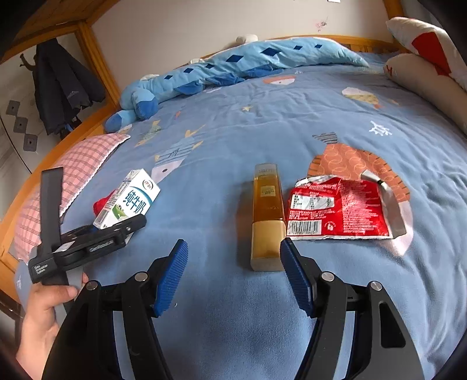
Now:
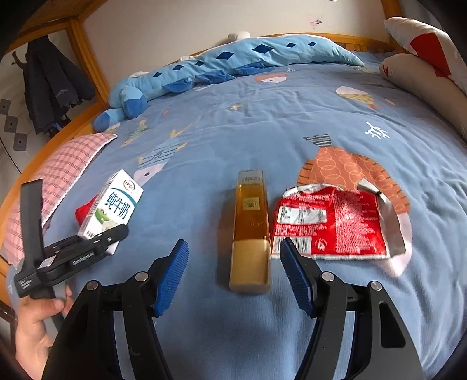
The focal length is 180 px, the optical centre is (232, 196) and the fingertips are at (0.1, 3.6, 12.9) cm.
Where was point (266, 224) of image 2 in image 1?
[282, 208]
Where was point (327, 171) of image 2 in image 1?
[333, 164]
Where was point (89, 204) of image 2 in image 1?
[107, 198]
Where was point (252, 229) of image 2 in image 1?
[270, 212]
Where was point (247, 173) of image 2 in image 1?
[263, 166]
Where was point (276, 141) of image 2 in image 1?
[287, 139]
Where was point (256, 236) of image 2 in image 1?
[273, 217]
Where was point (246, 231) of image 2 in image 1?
[264, 214]
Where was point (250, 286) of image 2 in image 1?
[270, 262]
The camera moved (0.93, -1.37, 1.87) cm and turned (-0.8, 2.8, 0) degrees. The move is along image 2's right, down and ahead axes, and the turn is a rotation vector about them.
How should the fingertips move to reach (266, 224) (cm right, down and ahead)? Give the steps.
In image 1: (282, 208)
Lens distortion: small
With the camera's turn undone = (282, 208) rotated by (0.8, -2.8, 0) degrees = (273, 205)
Disparity in y = 205 - 224 = -19 px
Pixels from centre = 205 - 196 = 9 px
Depth = (focal length · move down - pixels from centre · move ahead) / disparity = (180 · (-1.37) - 9 · 1.87) / (-19) = (-246.6 - 16.83) / (-19) = -263.43 / (-19) = 13.9 cm
Right of the camera = (x - centre x) · depth / focal length = (266 - 232) · 13.9 / 180 = 2.6 cm
Down from the camera = (y - centre y) · depth / focal length = (224 - 196) · 13.9 / 180 = 2.2 cm
Offset = (right, down, depth) - fingertips = (2.6, 2.2, 13.9) - (0.1, 3.6, 12.9) = (2.5, -1.4, 1.0) cm
Would the fingertips close on that exact spot? maybe
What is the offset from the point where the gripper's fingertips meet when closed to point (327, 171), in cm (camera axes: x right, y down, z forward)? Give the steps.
In image 1: (333, 164)
Lens distortion: too large to triangulate
Estimated depth ≈ 18.6 cm
Right of the camera ≈ 10.9 cm
Down from the camera ≈ -3.0 cm
Offset = (right, down, depth) - fingertips = (10.9, -3.0, 18.6) - (0.1, 3.6, 12.9) = (10.8, -6.6, 5.7) cm
Would the fingertips close on that exact spot? no
